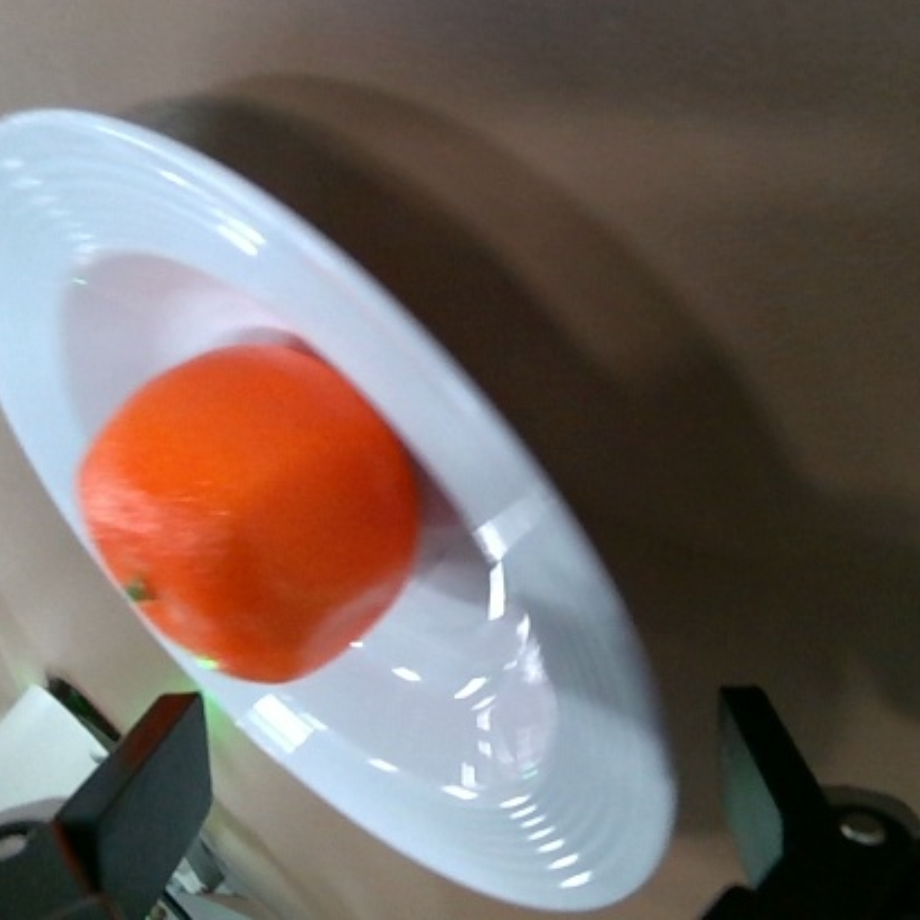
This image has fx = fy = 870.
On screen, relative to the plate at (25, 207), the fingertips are lower.
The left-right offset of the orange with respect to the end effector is 39 mm to the left.
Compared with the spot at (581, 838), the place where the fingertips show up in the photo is higher.
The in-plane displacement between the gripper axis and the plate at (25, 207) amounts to 94 mm to the left and 95 mm up.
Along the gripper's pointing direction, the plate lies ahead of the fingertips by 31 mm.
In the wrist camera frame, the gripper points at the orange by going up.
